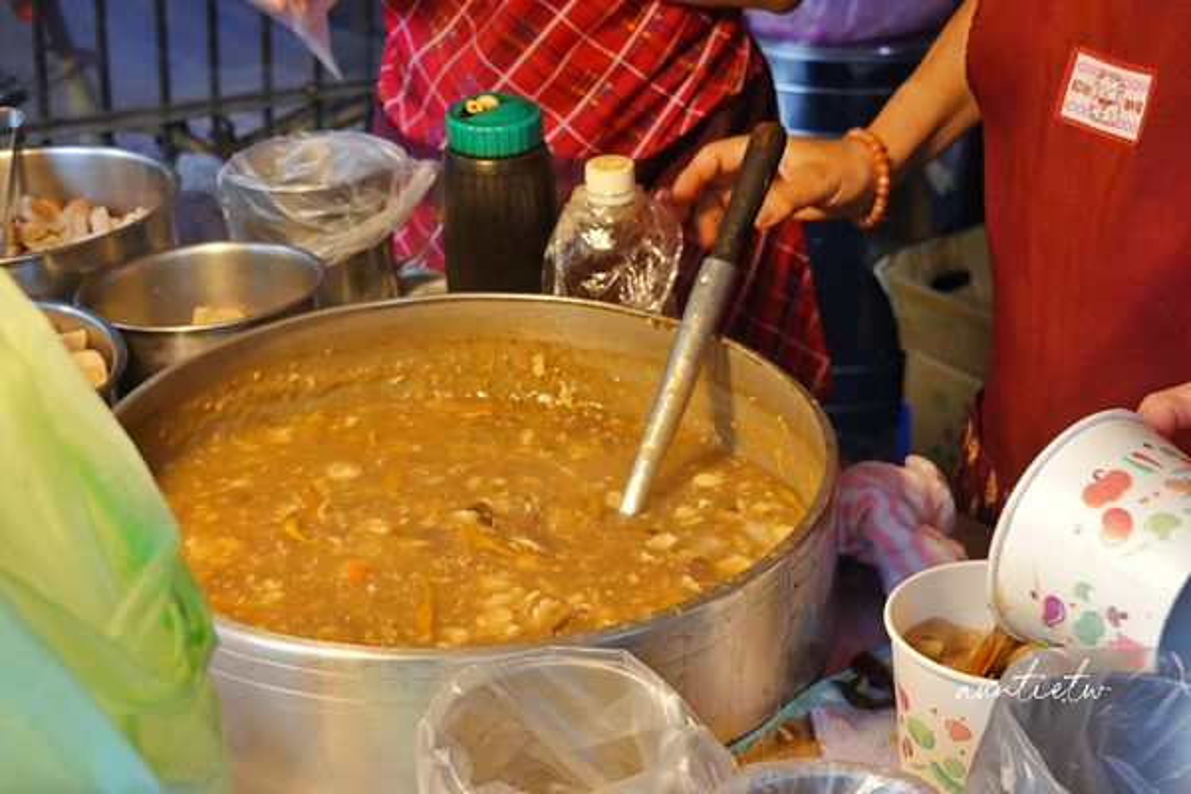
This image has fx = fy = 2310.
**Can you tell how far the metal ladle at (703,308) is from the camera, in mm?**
The depth is 1626 mm.

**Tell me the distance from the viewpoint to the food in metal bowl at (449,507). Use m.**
It's 1.710 m away.

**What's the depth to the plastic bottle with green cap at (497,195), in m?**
Estimated at 1.786 m.

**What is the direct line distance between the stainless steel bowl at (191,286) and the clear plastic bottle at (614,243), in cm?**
Around 38.2 cm, point to point.

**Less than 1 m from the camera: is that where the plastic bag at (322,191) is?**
no

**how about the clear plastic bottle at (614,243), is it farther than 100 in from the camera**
no

